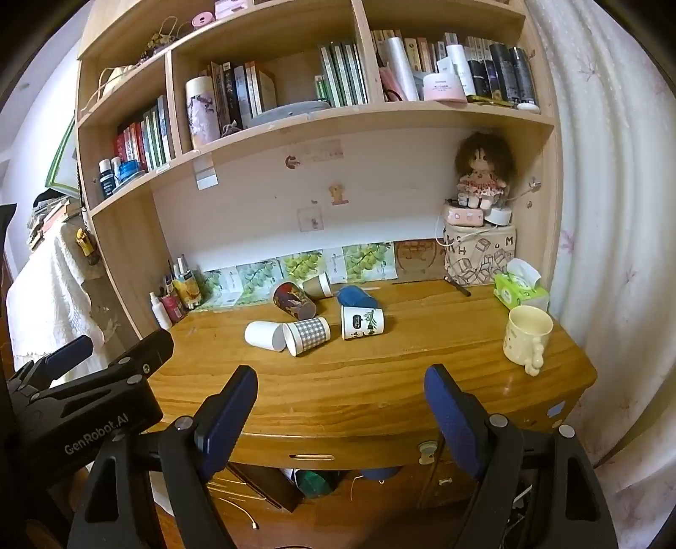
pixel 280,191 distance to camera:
697 millimetres
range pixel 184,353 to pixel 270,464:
359 millimetres
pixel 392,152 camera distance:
630 millimetres
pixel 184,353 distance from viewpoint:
586 millimetres
